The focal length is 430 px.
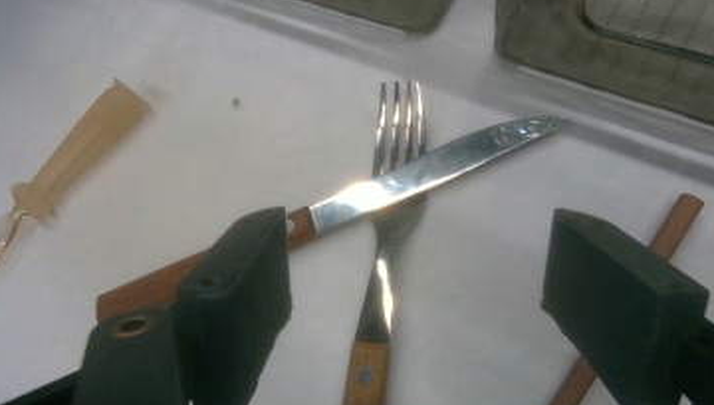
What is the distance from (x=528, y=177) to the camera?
165 millimetres

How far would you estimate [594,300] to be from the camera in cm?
7.8

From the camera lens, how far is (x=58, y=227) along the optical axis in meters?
0.22

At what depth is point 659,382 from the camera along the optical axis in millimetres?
66

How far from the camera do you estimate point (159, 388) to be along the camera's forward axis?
5.4 centimetres

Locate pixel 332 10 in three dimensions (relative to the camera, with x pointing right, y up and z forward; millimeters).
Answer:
(-13, 101, 229)

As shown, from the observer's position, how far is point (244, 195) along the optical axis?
197 millimetres

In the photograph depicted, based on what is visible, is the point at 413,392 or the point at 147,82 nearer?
the point at 413,392

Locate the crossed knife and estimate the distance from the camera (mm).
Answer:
(425,173), 176 mm

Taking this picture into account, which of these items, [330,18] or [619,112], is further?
[330,18]

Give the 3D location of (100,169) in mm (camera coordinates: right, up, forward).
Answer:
(-132, 17, 227)

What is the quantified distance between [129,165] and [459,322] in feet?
0.58

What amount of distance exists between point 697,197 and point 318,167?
0.478 ft

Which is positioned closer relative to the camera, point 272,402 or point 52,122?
point 272,402

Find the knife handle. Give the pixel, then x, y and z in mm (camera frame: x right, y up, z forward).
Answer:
[155,284], at (-81, -33, 178)

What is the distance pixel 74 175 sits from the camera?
226 mm

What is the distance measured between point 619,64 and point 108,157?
0.786 feet

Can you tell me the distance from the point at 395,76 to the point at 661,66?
4.16 inches

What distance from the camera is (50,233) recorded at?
21.9 centimetres
